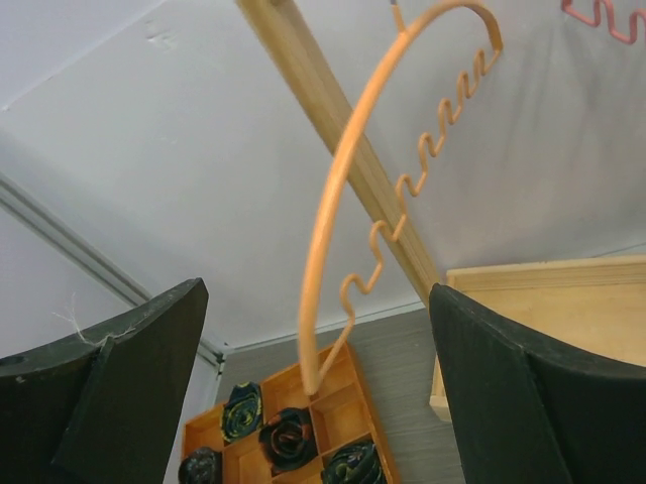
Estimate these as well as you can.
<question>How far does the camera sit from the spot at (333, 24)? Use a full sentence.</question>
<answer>In camera coordinates, the spot at (333, 24) has a depth of 0.429 m.</answer>
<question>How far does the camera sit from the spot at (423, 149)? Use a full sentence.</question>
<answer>In camera coordinates, the spot at (423, 149) has a depth of 0.519 m.</answer>
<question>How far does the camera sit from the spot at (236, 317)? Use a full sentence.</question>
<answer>In camera coordinates, the spot at (236, 317) has a depth of 0.808 m.</answer>
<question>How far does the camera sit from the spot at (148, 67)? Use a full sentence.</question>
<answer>In camera coordinates, the spot at (148, 67) has a depth of 0.473 m.</answer>
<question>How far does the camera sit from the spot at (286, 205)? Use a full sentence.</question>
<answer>In camera coordinates, the spot at (286, 205) has a depth of 0.601 m.</answer>
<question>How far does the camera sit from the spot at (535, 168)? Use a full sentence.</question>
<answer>In camera coordinates, the spot at (535, 168) has a depth of 0.532 m.</answer>
